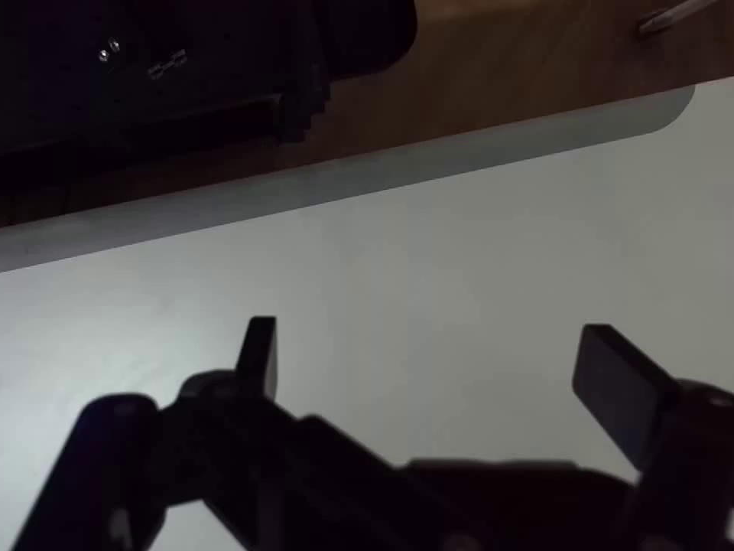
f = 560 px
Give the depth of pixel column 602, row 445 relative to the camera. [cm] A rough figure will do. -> That's 57 centimeters.
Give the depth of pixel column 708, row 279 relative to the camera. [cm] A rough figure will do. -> That's 57 centimeters.
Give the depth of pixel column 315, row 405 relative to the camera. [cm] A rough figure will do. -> That's 49 centimeters.
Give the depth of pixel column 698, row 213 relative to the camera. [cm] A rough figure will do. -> That's 56 centimeters.
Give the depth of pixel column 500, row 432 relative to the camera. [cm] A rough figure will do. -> That's 54 centimeters.
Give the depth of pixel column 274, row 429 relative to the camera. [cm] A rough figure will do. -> That's 10 centimeters.
